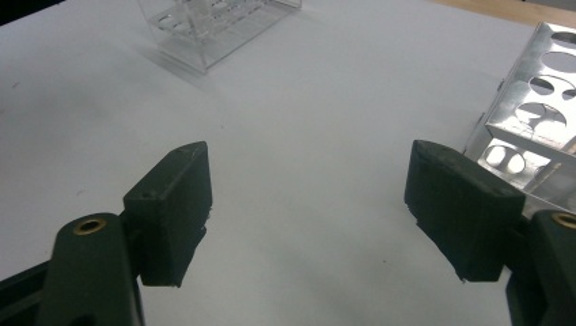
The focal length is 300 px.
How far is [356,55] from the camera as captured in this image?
29.0 cm

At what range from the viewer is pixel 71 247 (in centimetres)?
6.1

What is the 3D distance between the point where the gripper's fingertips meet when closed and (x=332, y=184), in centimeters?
9.2

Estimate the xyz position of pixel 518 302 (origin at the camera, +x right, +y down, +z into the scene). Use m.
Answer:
(0.051, 0.031, 0.065)

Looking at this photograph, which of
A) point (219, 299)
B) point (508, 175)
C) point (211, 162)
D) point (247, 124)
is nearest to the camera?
point (508, 175)

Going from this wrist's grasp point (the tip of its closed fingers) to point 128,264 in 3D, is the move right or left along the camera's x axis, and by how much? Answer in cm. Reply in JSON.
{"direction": "left", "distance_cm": 4.0}

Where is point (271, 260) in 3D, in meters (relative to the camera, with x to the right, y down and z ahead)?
(-0.010, 0.057, 0.172)

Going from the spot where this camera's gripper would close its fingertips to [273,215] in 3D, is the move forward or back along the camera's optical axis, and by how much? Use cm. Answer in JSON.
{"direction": "forward", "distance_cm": 7.8}

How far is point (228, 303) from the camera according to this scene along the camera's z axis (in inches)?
6.28

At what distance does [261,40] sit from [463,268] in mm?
299

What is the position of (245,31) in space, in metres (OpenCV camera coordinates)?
(-0.047, -0.145, 0.326)

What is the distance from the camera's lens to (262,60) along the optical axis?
295mm

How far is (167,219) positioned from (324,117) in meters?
0.187

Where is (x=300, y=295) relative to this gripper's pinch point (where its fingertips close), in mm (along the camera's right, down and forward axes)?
(-2, 65, 47)

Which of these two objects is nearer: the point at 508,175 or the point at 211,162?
the point at 508,175

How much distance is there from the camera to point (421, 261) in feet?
0.546

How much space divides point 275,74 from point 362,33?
110mm

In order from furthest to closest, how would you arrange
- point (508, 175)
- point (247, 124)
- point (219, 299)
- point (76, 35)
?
point (76, 35), point (247, 124), point (219, 299), point (508, 175)

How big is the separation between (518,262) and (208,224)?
16.1 cm

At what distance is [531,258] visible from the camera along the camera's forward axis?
63 millimetres

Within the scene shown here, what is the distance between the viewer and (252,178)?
20.8 centimetres

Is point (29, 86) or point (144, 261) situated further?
point (29, 86)

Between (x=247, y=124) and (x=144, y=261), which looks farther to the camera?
(x=247, y=124)

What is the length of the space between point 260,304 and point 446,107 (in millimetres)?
204

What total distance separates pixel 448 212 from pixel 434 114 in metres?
0.177

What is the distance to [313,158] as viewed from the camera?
216 millimetres

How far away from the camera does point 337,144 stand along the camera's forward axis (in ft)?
0.729
